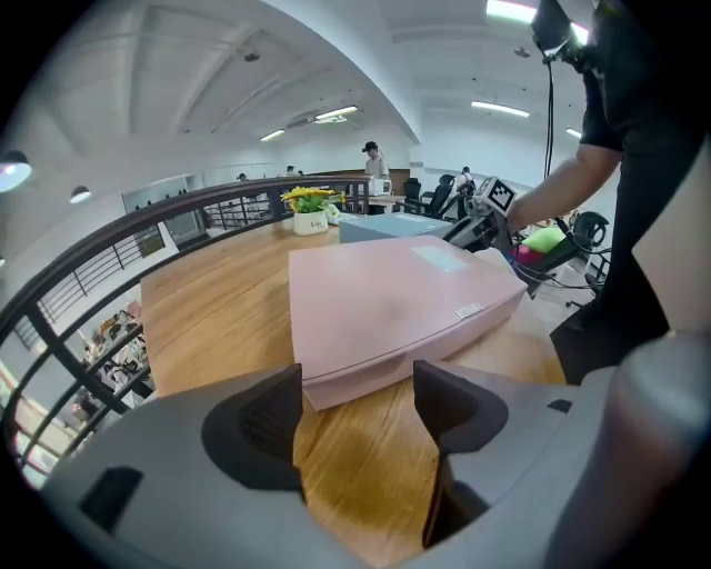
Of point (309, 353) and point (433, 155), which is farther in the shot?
point (433, 155)

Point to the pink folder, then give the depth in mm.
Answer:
(390, 299), 154 mm

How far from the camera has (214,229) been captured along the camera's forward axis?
4.25 m

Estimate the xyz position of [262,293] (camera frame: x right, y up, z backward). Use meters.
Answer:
(-0.169, -0.020, -0.277)

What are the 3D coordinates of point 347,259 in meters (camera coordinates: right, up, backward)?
(-0.015, 0.034, -0.244)

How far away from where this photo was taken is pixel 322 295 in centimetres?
13.6

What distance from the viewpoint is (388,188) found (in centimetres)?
257.8

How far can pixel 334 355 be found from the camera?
0.12m

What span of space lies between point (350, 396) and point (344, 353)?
4.5 cm

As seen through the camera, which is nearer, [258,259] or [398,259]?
[398,259]

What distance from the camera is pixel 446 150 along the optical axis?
356.4 cm

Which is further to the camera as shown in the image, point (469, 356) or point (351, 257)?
point (351, 257)

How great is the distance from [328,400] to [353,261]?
17.5 cm

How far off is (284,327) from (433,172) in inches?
216.41

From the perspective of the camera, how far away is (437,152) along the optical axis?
3697 millimetres

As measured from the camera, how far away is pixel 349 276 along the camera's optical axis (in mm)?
159

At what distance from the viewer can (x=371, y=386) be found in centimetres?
12.9

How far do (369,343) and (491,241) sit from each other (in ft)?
1.20
